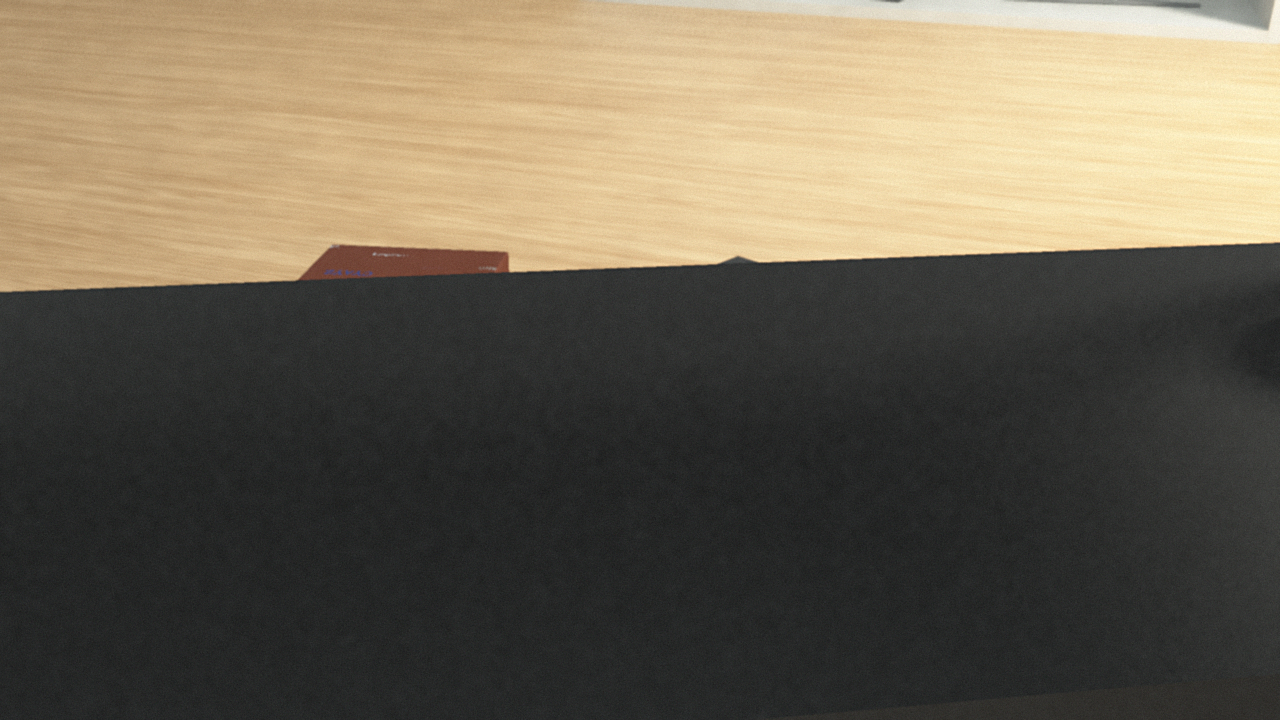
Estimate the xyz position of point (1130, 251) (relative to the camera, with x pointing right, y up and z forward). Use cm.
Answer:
(14.0, 3.1, 35.0)

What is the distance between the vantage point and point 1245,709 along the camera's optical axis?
183 millimetres

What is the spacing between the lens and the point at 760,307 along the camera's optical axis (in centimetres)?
30.9

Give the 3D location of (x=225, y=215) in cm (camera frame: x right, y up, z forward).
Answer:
(-28.1, 9.8, 83.6)

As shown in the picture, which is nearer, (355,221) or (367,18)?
(355,221)

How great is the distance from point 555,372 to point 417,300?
5.6 cm

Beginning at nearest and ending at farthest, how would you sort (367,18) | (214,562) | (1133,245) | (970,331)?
(214,562), (970,331), (1133,245), (367,18)

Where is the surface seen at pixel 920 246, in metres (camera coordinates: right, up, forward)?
(0.180, 0.073, 0.792)

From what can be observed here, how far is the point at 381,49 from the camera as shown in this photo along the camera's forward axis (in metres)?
1.38

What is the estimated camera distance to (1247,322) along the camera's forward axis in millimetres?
303

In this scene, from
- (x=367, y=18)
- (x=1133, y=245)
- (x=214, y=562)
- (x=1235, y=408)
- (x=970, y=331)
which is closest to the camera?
(x=214, y=562)

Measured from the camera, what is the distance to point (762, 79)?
49.45 inches

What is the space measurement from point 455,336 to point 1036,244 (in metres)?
0.59

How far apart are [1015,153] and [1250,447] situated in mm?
802

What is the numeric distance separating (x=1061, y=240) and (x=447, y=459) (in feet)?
2.15

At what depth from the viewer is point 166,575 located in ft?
0.66

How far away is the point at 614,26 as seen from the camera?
153.6 centimetres

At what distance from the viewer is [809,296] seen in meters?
0.32

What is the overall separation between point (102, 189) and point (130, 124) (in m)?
0.20

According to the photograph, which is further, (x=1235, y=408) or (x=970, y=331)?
(x=970, y=331)

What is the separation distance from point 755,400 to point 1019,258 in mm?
122

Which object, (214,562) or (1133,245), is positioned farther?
(1133,245)

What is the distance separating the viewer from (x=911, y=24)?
61.85 inches
